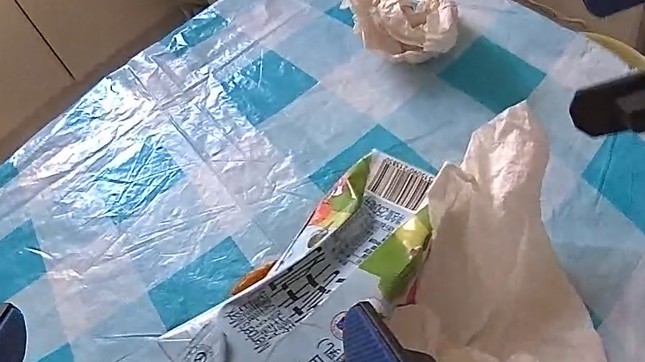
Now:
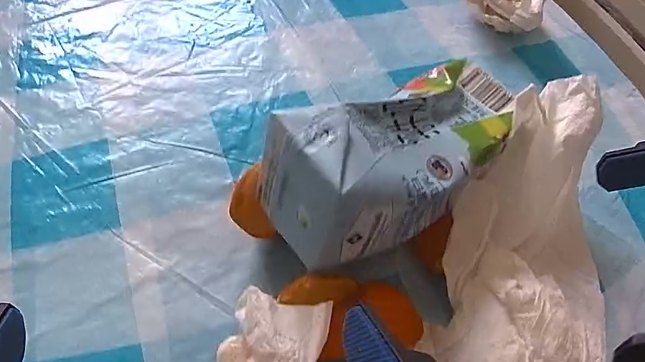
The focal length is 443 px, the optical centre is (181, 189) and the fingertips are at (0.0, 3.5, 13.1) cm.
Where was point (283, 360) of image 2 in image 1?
out of view
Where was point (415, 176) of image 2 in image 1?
[316, 353]
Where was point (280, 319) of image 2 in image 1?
out of view
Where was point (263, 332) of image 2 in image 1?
out of view
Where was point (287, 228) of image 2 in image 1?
out of view
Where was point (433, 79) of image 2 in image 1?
[338, 198]
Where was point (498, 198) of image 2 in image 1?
[436, 308]
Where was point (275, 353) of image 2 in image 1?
out of view
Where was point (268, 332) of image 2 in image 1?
out of view
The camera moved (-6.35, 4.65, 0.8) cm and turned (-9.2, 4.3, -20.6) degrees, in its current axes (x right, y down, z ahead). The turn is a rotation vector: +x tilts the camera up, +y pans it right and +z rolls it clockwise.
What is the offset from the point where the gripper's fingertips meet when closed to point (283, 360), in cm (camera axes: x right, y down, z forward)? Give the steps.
Same point in image 1: out of view, so can't triangulate
Depth by eye ≈ 13.6 cm
Right of the camera ≈ 3.4 cm
Down from the camera ≈ 5.7 cm
From the fingertips = (right, down, depth) - fingertips = (3.4, 5.7, 13.6) - (0.0, 3.5, 13.1) = (3.4, 2.2, 0.5) cm
Would closing now pinch that exact spot? no
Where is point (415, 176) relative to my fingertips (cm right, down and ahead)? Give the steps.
Same point in image 1: (316, 353)
Lens distortion: too large to triangulate
Depth by eye ≈ 13.5 cm
Right of the camera ≈ 7.9 cm
Down from the camera ≈ -0.4 cm
From the fingertips = (right, down, depth) - fingertips = (7.9, -0.4, 13.5) - (0.0, 3.5, 13.1) = (7.9, -3.9, 0.4) cm
Would closing now pinch that exact spot? no
